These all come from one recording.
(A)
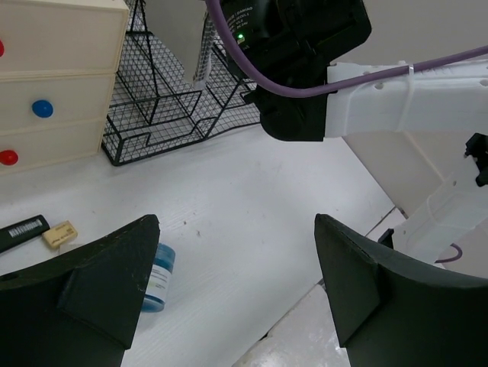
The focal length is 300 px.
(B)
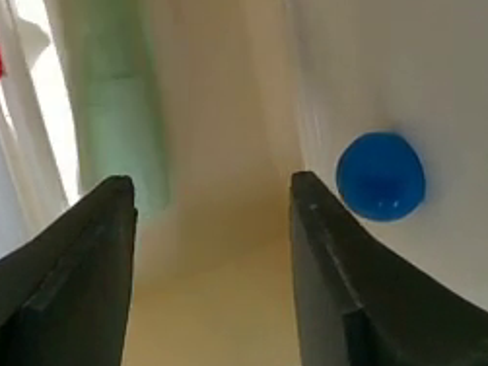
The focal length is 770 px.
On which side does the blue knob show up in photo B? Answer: right
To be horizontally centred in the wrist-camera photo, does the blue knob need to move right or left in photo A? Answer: right
